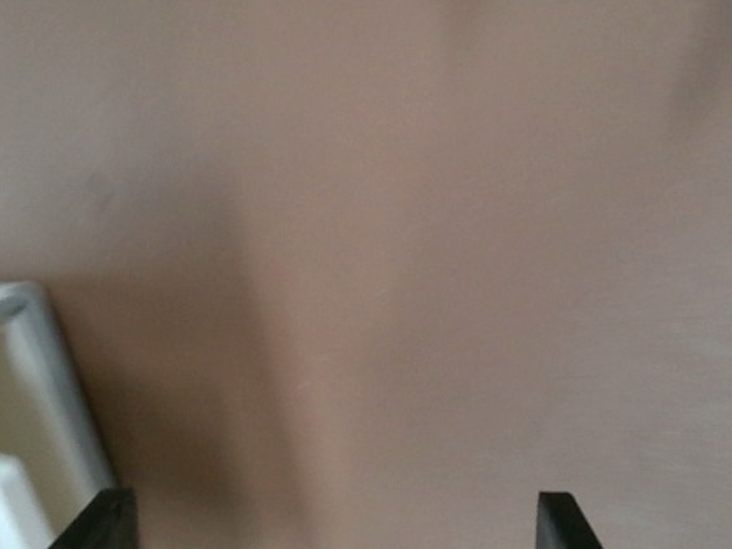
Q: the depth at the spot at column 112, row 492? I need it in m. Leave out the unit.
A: 0.149
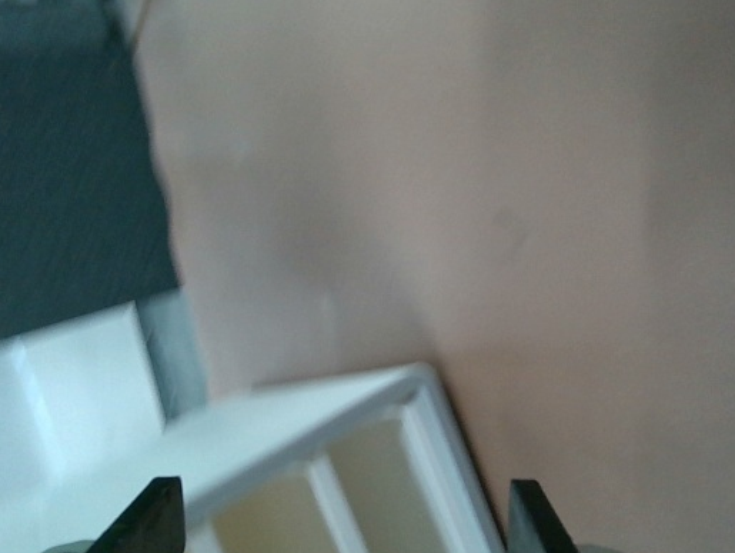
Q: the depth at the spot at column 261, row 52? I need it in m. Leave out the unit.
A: 0.398
